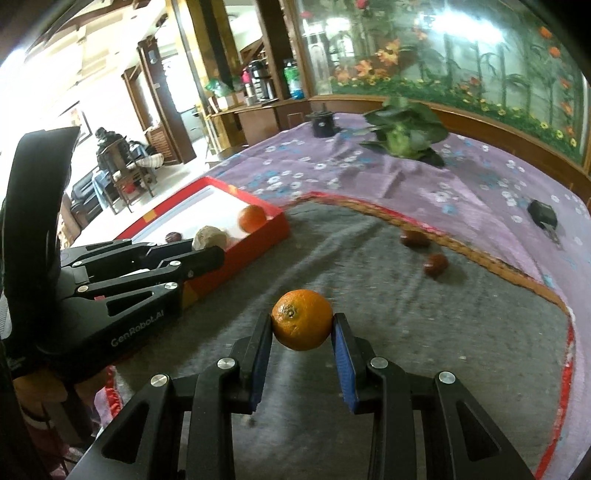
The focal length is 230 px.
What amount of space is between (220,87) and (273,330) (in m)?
2.177

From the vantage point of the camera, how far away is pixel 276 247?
0.811 feet

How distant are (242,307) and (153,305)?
0.115 metres

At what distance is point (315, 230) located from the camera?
0.838ft

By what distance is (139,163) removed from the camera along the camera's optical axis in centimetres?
231.6

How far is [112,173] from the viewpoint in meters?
2.117

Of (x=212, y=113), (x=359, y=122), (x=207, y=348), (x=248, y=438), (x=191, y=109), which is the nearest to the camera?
(x=248, y=438)

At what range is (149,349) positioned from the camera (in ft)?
0.597

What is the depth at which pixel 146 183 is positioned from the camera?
266.9cm

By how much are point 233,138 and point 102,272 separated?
90.35 inches

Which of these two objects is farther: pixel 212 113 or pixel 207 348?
pixel 212 113

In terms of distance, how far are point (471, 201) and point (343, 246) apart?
19.8 cm

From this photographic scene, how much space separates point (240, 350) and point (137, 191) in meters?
3.869

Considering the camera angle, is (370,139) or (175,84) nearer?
(370,139)

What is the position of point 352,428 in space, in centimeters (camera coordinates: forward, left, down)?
(12.0, -3.6, 11.1)

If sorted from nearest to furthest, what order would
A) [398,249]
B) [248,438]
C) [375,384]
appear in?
[375,384], [248,438], [398,249]

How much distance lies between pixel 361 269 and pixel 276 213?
0.380 ft

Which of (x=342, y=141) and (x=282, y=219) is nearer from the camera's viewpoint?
(x=282, y=219)

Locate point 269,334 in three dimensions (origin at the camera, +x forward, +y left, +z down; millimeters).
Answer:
(107, 14, 35)

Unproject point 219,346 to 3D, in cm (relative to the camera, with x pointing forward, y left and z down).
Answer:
(17.6, 6.6, 7.1)

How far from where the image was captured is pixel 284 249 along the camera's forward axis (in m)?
0.243

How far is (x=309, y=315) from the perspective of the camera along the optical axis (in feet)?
0.359

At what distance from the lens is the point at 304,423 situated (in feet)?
0.418
